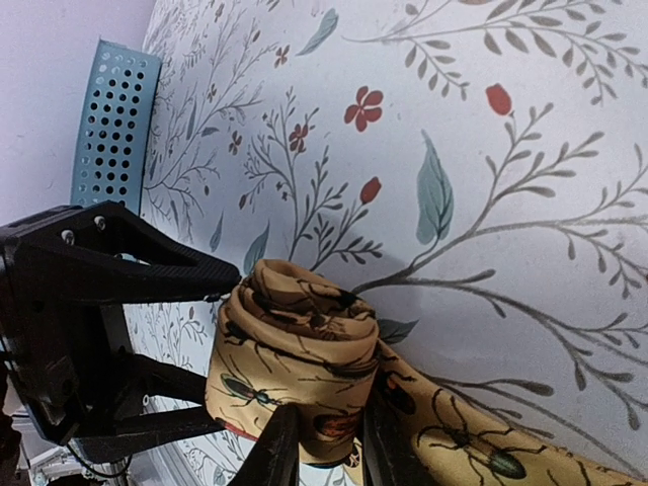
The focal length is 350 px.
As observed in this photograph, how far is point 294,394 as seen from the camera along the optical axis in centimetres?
8.6

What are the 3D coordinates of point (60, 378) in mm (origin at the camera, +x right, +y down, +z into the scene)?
(-106, 55, 102)

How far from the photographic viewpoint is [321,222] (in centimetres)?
12.6

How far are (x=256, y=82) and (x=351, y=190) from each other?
9.6 cm

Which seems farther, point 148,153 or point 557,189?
point 148,153

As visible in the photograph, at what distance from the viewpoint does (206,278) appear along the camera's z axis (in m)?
0.111

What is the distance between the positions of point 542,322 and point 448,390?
3.3cm

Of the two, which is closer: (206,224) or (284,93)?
(284,93)

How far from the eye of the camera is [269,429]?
0.075 metres

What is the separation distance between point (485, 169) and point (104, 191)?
1.207 feet

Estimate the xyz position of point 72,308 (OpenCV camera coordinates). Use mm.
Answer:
(-110, 29, 121)

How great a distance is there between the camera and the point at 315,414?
0.085 meters

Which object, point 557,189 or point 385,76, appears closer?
point 557,189

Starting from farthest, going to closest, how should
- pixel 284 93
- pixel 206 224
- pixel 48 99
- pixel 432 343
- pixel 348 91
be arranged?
pixel 48 99, pixel 206 224, pixel 284 93, pixel 348 91, pixel 432 343

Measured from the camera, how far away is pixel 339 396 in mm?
84

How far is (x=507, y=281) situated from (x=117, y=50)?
42.0cm

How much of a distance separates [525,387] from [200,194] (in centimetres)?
20.5

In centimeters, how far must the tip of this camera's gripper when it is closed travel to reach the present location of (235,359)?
3.3

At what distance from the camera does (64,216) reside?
0.109 m

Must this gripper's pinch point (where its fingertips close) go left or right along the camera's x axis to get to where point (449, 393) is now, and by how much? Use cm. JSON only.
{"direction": "right", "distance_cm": 3.3}

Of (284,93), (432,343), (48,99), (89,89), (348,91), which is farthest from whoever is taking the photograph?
(48,99)

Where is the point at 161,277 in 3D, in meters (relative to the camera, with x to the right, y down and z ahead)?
(-0.053, 0.012, 0.104)

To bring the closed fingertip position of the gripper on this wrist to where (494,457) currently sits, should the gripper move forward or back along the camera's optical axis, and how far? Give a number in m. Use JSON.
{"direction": "back", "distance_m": 0.023}

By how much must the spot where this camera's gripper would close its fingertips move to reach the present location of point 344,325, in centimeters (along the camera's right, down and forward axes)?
(0.4, -2.9, -0.2)

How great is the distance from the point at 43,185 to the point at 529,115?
70.1cm

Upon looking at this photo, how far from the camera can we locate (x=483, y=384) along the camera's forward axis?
7.9 cm

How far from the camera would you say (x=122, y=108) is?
12.50 inches
